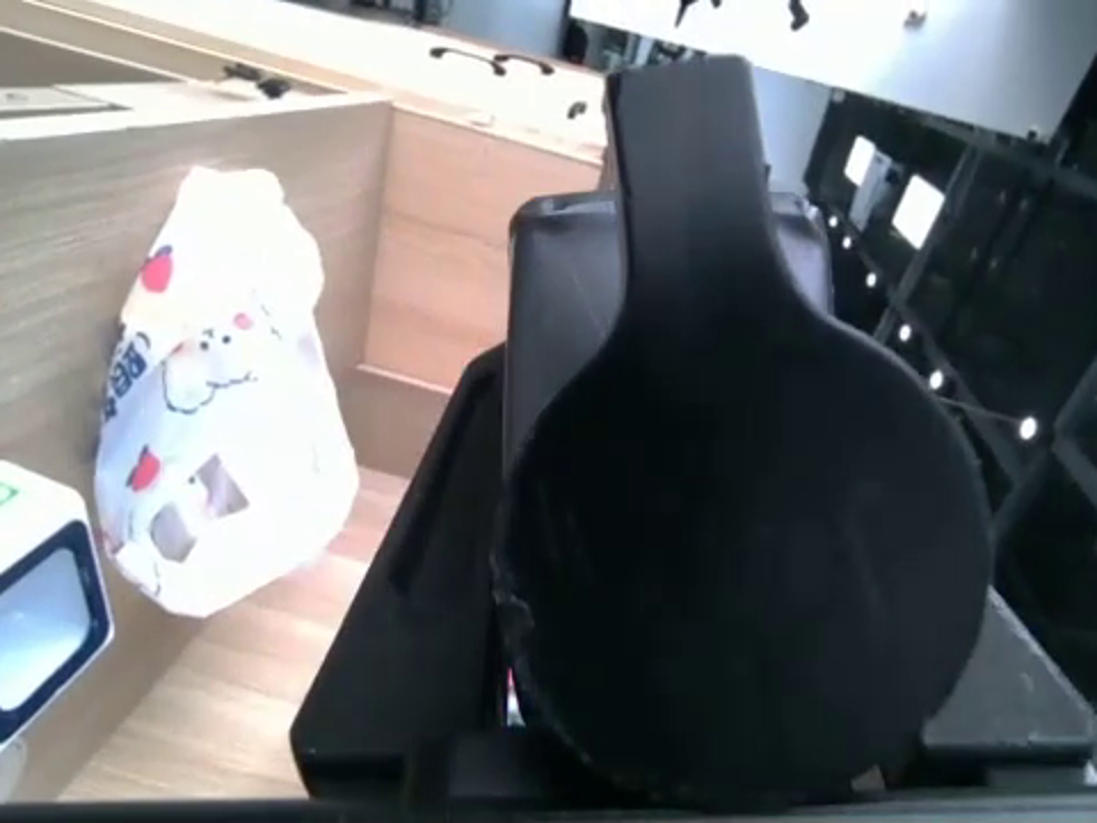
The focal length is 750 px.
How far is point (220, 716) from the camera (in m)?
0.61
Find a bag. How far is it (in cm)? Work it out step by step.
Position in the image: (222, 467)
Edges: (177, 200), (245, 595)
Apparent size = √((245 − 177)² + (595 − 200)²) = 401 px
Actual size ≈ 27.5 cm
Depth = focal length × actual size / apparent size = 750 × 27.5 / 401 = 51.4 cm
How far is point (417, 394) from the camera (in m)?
0.94
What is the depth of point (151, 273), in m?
0.46
